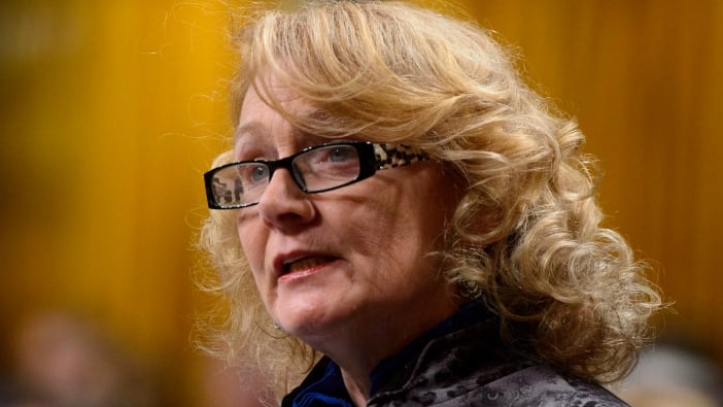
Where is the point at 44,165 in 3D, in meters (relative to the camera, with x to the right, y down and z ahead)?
(-1.05, -0.13, 6.79)

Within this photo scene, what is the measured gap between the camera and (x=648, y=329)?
3050 millimetres

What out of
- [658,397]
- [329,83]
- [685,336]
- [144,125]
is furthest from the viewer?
[144,125]

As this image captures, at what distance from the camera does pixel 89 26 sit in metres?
6.74

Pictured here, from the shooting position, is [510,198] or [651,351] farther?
[651,351]

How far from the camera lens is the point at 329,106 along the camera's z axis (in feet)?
8.67

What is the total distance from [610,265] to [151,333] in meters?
3.68

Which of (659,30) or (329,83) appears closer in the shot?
(329,83)

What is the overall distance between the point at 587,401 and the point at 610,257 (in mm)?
480

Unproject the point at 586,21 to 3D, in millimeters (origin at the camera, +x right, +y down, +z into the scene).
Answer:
(637, -516, 5827)

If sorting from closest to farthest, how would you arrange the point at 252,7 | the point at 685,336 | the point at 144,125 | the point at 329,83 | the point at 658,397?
the point at 329,83 < the point at 252,7 < the point at 658,397 < the point at 685,336 < the point at 144,125

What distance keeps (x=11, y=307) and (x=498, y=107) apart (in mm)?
3958

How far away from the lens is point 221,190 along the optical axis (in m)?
2.97

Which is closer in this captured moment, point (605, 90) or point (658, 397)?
point (658, 397)

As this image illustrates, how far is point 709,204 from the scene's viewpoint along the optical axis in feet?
18.4

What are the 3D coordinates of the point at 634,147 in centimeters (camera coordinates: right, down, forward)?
(77, -16, 576)

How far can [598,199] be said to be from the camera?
5.79m

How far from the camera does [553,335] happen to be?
2.71 metres

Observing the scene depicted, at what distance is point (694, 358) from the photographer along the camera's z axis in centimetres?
514

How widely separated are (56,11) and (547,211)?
4.24m

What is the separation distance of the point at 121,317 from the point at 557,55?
1.60 meters

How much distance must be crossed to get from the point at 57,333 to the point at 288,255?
375 centimetres

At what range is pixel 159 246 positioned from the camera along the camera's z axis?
6435 millimetres
